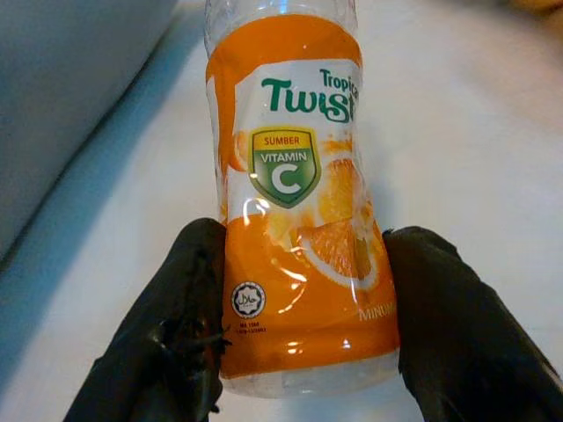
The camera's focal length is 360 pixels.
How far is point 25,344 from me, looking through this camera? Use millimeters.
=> roughly 177 millimeters
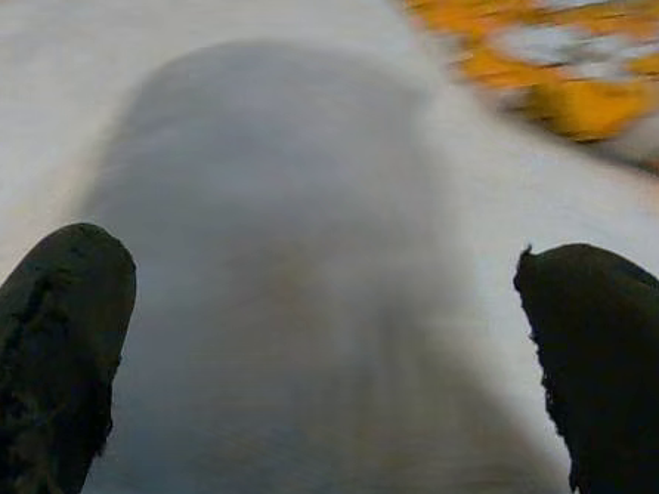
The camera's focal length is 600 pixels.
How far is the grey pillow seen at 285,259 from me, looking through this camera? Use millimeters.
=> roughly 233 millimeters
